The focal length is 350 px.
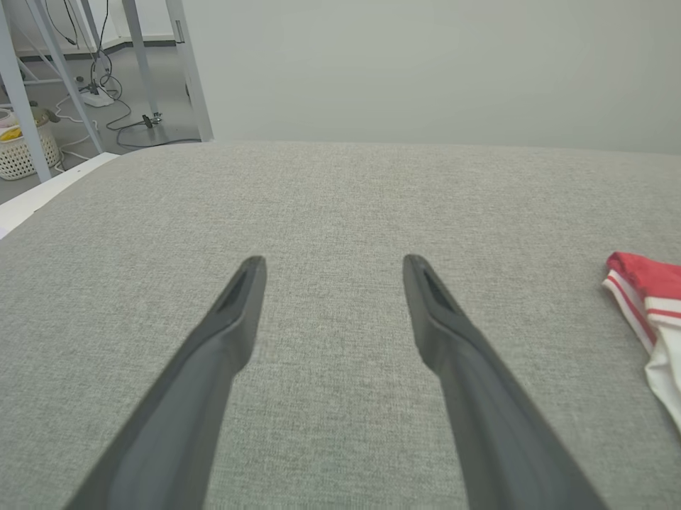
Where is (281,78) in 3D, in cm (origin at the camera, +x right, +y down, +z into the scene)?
(-10.2, -30.7, 58.1)

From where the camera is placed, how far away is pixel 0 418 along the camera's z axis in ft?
0.53

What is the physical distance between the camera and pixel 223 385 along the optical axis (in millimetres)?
73

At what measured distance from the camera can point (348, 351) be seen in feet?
0.62

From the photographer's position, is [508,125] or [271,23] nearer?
[271,23]

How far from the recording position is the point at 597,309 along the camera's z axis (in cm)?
20.6

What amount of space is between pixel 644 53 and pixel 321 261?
601 mm

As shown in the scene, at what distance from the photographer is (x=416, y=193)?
0.980 ft

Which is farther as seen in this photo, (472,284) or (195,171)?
(195,171)

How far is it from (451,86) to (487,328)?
0.49 meters

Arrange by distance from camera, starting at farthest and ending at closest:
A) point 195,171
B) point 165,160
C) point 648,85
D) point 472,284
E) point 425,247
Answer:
point 648,85
point 165,160
point 195,171
point 425,247
point 472,284

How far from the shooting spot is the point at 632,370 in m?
0.18

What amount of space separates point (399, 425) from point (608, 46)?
621mm

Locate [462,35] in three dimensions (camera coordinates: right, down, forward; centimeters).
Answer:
(18.2, -32.8, 50.6)

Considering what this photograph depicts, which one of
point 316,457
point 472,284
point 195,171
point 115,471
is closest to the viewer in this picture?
point 115,471

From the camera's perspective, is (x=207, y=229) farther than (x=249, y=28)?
No

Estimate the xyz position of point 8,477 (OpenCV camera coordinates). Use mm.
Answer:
(-151, 102, 144)

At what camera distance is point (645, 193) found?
11.88 inches

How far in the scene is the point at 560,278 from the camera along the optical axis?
8.77 inches

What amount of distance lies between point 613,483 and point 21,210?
3.047 ft

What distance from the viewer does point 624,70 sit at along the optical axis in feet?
1.68

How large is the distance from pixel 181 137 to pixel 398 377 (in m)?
1.42

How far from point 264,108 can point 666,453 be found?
0.65 m
